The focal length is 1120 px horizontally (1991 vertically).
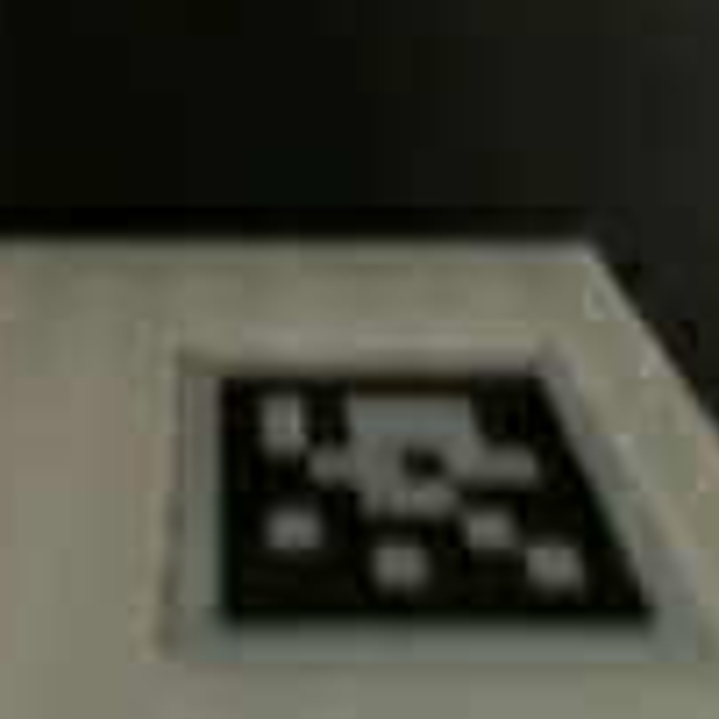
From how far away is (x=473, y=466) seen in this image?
2.47 inches

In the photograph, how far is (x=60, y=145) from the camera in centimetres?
8.2

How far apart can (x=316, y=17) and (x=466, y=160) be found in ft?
0.042

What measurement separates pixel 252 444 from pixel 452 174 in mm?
28

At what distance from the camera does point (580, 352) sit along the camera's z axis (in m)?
0.073

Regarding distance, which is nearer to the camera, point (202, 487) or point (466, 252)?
point (202, 487)

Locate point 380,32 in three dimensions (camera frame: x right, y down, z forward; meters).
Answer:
(0.002, -0.014, 0.083)

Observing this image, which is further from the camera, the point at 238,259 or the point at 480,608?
the point at 238,259

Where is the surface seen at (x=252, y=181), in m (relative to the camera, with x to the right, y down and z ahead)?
(-0.008, -0.008, 0.084)

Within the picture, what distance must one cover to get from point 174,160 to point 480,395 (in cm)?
2.7

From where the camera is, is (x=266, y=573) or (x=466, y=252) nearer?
(x=266, y=573)

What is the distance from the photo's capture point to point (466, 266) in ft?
0.273

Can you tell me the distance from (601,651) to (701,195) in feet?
0.137

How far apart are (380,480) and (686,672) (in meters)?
0.017

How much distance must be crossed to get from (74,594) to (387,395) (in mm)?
23

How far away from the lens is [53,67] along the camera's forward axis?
3.17 inches

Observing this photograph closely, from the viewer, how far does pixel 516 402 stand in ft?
0.224

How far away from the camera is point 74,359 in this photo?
6.9cm

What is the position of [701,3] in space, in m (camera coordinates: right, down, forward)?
(0.025, -0.015, 0.085)

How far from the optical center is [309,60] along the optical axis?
83mm

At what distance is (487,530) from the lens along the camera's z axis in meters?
0.058
